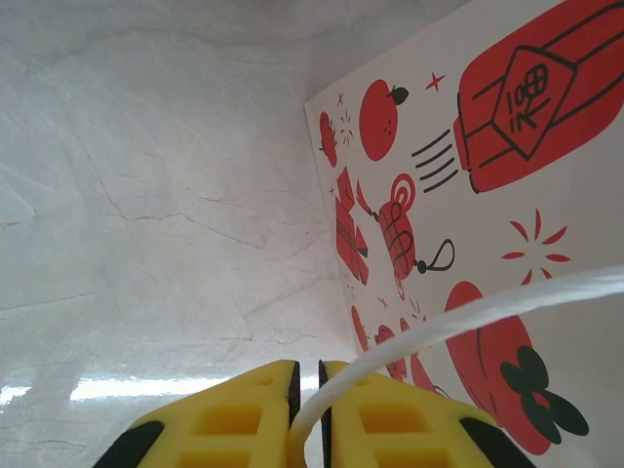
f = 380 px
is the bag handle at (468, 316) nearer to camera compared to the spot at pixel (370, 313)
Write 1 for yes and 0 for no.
1
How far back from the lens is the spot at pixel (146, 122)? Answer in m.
0.243 m.
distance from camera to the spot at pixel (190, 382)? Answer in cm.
26.5 cm.
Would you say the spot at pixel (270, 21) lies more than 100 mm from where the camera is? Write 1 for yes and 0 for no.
1
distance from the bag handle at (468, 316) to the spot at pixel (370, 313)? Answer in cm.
18.4 cm.
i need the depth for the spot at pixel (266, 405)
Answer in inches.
2.7 in.
